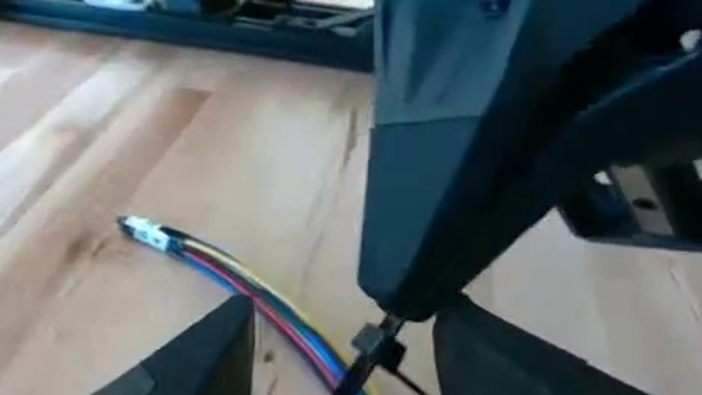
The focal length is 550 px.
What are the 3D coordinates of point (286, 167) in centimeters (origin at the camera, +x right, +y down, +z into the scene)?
(-3.7, -1.6, 30.4)

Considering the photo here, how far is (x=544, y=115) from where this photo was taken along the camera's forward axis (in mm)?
112

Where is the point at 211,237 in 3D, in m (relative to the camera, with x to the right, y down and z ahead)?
(-0.066, 0.019, 0.252)

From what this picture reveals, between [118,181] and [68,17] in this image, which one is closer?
[118,181]

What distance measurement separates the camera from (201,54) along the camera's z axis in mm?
407

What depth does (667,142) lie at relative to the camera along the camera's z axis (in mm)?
125

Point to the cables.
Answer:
(255, 297)

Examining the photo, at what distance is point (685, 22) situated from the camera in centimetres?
11.8

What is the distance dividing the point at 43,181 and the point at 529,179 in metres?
0.251

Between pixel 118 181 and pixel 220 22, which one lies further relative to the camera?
pixel 220 22

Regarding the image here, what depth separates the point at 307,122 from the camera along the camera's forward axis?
13.59 inches

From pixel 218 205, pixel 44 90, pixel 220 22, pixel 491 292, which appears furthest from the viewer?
pixel 220 22

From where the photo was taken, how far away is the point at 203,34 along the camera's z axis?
1.339ft

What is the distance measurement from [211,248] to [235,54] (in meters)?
0.218

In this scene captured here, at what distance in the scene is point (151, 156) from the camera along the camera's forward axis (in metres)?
0.298

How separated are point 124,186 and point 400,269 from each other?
216mm

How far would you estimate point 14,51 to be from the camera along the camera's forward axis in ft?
1.262

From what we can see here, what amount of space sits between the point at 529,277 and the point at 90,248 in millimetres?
200
